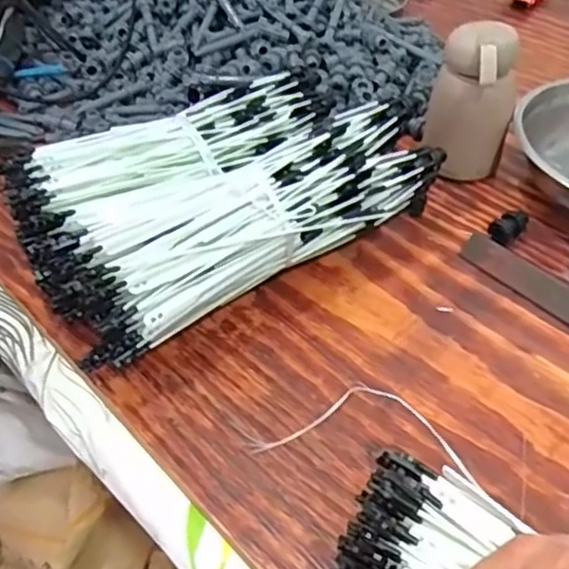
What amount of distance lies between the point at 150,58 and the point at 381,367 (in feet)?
1.677

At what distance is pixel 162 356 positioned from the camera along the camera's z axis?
54.3 cm

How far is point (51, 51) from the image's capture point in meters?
0.899

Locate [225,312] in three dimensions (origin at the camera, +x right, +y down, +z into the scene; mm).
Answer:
(-51, 24, 575)

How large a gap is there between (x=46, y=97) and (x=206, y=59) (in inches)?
8.25

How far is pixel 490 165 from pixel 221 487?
1.445 feet

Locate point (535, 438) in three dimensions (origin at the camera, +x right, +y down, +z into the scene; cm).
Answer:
(17.9, 11.0, 49.1)

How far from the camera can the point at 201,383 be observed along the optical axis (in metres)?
0.527

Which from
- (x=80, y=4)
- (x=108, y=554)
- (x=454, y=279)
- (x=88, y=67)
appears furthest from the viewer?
(x=80, y=4)

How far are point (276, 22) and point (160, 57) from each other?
149 millimetres

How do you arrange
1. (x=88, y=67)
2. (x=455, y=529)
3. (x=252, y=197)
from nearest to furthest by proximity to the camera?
1. (x=455, y=529)
2. (x=252, y=197)
3. (x=88, y=67)

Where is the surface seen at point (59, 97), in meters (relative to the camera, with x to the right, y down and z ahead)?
(-0.281, -0.234, 0.827)

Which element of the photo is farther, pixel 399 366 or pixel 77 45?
pixel 77 45

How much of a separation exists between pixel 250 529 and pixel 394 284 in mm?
256

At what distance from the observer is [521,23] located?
1043mm

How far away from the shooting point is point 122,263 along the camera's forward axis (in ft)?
1.561

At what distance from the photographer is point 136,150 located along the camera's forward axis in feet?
1.972

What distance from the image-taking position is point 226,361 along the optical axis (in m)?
0.540

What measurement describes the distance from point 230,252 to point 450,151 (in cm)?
28.3

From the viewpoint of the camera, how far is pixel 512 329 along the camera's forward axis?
0.567 meters

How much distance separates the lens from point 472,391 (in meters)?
0.520

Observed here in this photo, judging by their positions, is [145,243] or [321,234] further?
[321,234]

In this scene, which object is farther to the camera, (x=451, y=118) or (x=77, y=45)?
(x=77, y=45)
